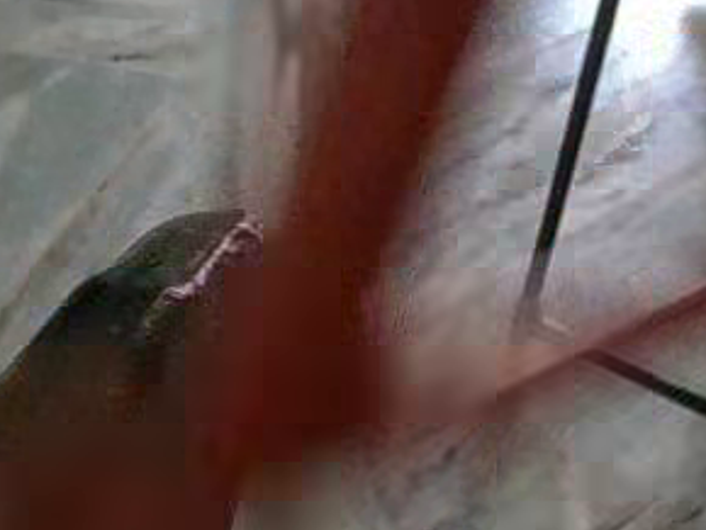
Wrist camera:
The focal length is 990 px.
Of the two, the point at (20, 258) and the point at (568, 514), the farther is the point at (20, 258).
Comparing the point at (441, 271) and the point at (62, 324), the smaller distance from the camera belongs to the point at (62, 324).
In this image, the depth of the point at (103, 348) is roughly 8cm.
